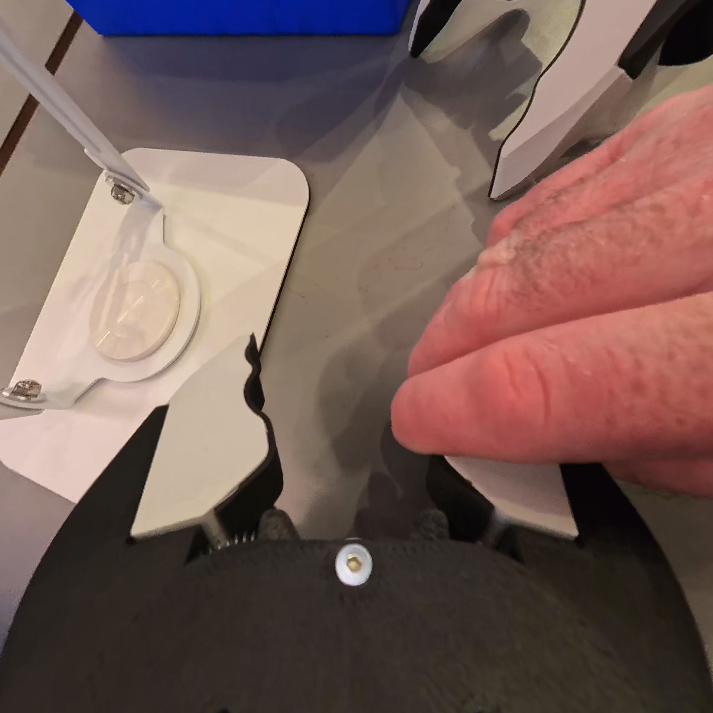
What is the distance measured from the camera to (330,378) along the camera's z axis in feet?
0.508

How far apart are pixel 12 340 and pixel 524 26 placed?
1.249 feet

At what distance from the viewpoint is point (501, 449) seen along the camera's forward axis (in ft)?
0.193

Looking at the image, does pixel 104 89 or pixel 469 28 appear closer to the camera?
pixel 469 28

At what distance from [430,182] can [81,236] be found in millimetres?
239

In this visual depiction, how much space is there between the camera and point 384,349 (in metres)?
0.151

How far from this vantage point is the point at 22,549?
0.176 m

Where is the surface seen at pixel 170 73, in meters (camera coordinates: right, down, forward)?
(-0.141, -0.214, 0.226)

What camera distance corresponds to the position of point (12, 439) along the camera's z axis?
190 mm

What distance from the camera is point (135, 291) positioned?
0.588ft

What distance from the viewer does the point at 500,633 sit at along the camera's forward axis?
0.042 m

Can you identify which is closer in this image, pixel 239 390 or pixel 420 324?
pixel 239 390

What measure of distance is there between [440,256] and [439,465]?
0.116 m

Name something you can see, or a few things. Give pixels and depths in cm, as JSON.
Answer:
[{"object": "shallow round dome", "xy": [135, 308], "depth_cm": 17.7}]

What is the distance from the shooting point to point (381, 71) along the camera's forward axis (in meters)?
0.183

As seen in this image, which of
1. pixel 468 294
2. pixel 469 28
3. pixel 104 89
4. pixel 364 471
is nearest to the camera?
pixel 468 294

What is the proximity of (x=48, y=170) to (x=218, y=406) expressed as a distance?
0.992 feet

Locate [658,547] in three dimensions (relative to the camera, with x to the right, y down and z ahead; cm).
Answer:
(5.5, 3.5, 5.5)
